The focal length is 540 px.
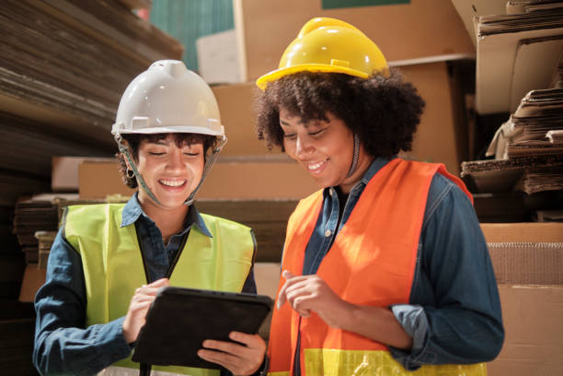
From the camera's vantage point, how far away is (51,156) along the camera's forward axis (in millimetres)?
3479

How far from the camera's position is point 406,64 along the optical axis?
10.4ft

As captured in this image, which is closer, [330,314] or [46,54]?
[330,314]

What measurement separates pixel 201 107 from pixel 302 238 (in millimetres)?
605

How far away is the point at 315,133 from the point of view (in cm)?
178

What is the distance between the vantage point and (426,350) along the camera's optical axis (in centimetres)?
144

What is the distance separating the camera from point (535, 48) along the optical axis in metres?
2.33

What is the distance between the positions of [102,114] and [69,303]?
193 cm

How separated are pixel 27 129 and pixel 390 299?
8.46 feet

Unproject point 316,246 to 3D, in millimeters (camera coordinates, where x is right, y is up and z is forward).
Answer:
(120, -197, 1829)

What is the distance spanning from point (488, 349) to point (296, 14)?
2.48 m

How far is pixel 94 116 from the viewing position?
11.0 feet

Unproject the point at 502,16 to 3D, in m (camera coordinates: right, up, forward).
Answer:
(0.91, 0.70, 2.23)

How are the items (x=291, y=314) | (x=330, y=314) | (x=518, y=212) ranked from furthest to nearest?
1. (x=518, y=212)
2. (x=291, y=314)
3. (x=330, y=314)

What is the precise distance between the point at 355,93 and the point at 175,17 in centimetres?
431

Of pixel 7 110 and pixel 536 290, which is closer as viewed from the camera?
pixel 536 290

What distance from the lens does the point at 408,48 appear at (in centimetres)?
318

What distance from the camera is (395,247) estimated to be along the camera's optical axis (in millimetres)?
1573

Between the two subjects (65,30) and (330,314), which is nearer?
(330,314)

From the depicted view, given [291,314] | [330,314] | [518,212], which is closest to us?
[330,314]

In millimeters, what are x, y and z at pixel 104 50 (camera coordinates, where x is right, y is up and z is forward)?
(-1147, 891, 3510)

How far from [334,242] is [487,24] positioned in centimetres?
123

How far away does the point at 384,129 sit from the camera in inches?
70.5
